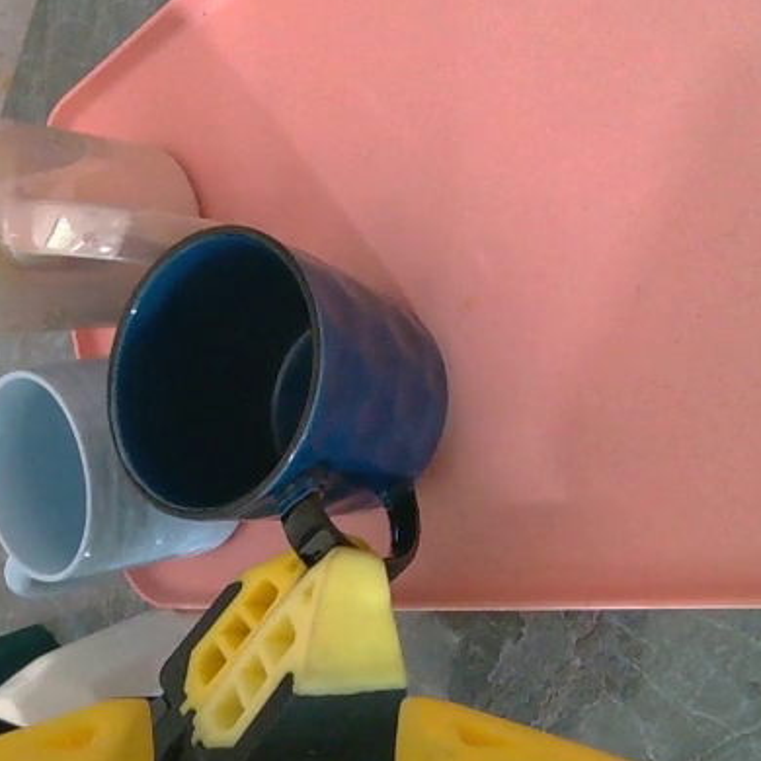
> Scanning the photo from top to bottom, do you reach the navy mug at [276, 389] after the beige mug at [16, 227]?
yes
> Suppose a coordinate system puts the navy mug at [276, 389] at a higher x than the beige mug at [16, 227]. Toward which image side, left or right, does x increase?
right
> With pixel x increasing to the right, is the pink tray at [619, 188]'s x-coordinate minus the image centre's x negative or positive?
positive
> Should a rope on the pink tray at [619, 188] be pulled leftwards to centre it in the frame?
yes
